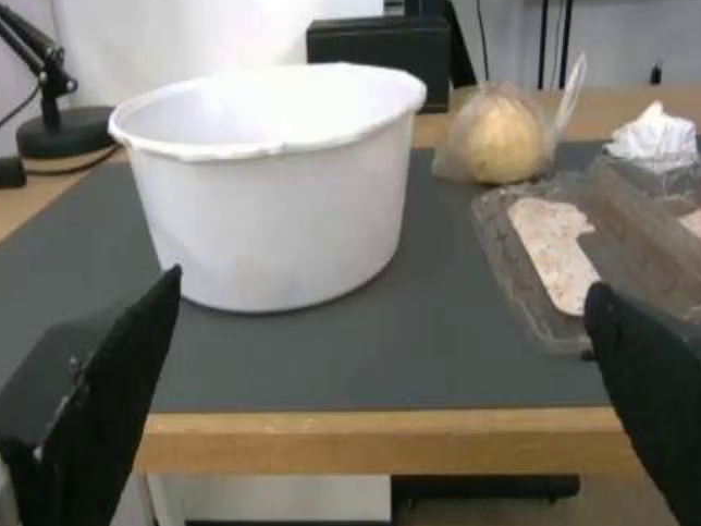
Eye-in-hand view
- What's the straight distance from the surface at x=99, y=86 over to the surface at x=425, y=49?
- 58 centimeters
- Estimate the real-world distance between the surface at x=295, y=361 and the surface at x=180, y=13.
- 72 centimeters
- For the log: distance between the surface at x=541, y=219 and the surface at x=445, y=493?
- 108 centimeters
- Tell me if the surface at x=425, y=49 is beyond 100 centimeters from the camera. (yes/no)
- no
